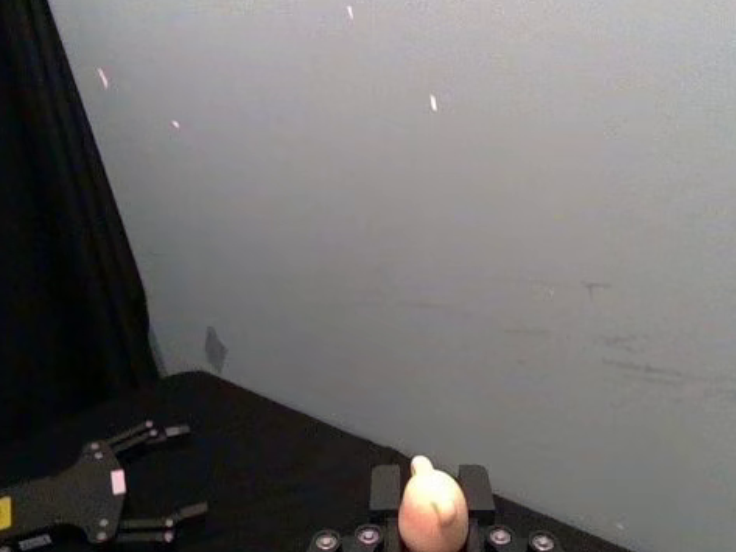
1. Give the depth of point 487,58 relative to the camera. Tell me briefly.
Estimated at 44.2 cm.
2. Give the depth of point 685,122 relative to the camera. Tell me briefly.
Estimated at 35.7 cm.
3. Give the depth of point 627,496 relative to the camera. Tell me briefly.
Estimated at 46.5 cm.
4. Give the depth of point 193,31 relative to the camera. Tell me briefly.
Estimated at 70.3 cm.
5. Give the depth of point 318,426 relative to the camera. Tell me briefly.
Estimated at 73.3 cm.
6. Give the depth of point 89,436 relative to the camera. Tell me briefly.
Estimated at 81.1 cm.
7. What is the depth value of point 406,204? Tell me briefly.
Its depth is about 54.5 cm.
